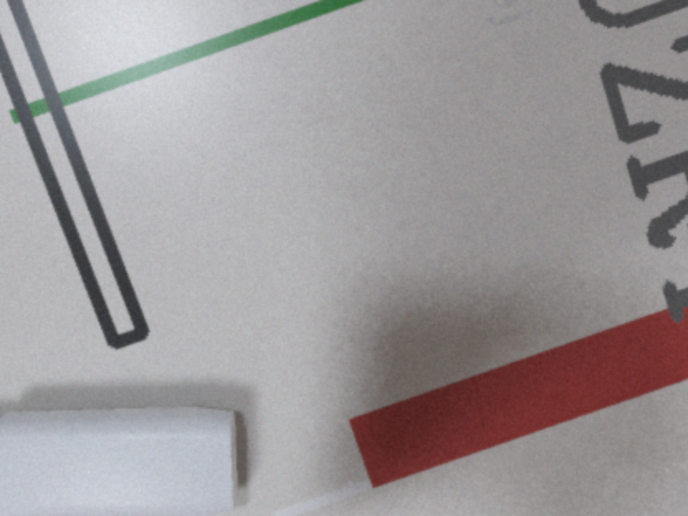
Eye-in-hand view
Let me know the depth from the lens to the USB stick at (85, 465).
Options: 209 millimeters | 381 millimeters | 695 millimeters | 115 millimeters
115 millimeters
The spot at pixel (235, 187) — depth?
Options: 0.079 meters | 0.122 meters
0.122 meters
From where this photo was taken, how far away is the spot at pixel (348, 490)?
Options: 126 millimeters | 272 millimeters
126 millimeters
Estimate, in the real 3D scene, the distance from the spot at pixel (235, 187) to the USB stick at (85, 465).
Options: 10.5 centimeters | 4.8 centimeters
4.8 centimeters
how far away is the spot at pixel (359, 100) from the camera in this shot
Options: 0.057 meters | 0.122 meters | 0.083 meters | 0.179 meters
0.122 meters
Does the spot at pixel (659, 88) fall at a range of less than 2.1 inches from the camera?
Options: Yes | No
No
